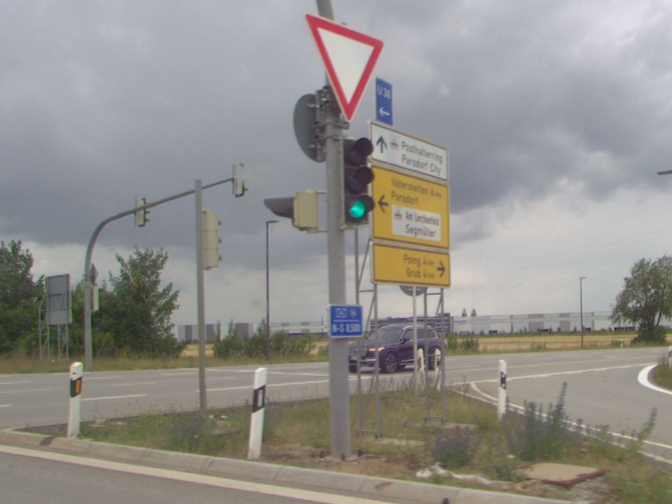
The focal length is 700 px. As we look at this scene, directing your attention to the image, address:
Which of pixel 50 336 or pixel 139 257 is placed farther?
pixel 139 257

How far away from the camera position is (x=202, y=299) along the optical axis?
12.0m

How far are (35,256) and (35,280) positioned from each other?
4.16 feet

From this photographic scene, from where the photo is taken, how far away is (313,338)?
45.9 m

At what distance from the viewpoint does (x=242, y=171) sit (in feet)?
79.3

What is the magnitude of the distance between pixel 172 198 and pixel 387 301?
19524 mm

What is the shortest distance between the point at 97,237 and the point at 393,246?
21.4m

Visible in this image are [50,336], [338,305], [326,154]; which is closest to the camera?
[338,305]

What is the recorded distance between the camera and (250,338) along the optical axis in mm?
42534

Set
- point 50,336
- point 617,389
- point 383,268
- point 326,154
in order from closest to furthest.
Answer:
point 326,154
point 383,268
point 617,389
point 50,336

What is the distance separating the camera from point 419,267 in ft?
36.2

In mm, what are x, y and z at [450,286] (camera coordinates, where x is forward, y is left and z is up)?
(11743, -1939, -549)

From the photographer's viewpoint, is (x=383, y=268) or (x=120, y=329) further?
(x=120, y=329)

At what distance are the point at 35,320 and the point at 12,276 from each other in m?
3.56

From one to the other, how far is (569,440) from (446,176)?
524cm

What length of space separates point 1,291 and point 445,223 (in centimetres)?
3479

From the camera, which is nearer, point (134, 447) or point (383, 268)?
point (134, 447)

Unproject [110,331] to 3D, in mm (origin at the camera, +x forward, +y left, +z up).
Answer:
(37603, 11471, -4007)

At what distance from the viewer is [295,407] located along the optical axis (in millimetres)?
13216

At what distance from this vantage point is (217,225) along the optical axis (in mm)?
12416

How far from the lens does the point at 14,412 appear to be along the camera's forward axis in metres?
13.6

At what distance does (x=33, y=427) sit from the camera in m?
10.8

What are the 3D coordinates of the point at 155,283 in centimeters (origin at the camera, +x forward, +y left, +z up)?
(3962, 965, -173)
